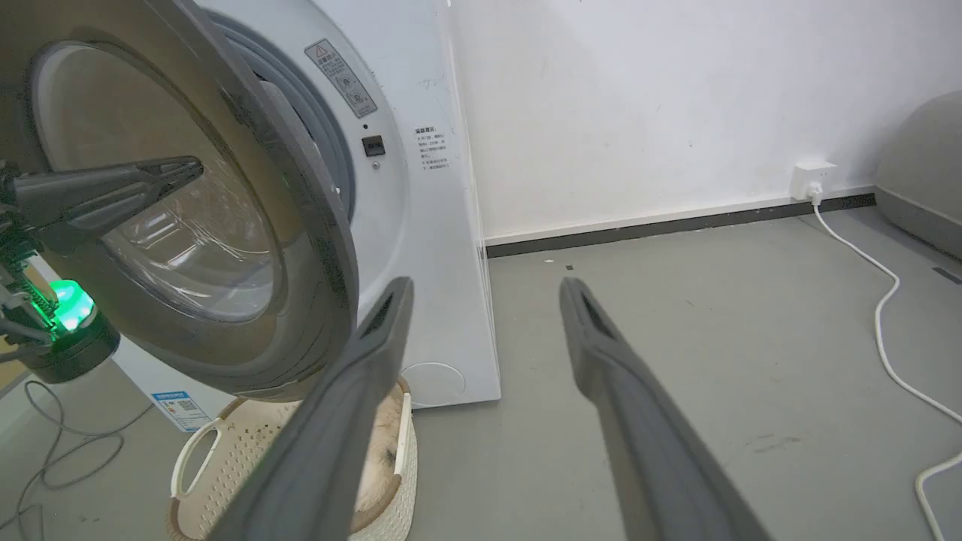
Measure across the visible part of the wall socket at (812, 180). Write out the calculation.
Physical span ≈ 9.6 cm
Edges: (791, 180), (830, 180)
Span in the image = 830 - 791 = 39 px
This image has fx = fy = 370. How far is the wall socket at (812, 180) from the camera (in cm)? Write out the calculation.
Distance from the camera = focal length × physical span / span in the image = 370 × 9.6 / 39 = 91.1 cm
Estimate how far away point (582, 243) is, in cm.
104.2
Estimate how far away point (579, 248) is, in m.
1.06
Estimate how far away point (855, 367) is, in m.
0.61
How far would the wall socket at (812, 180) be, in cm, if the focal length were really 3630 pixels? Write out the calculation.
Distance from the camera = focal length × physical span / span in the image = 3630 × 9.6 / 39 = 893.5 cm
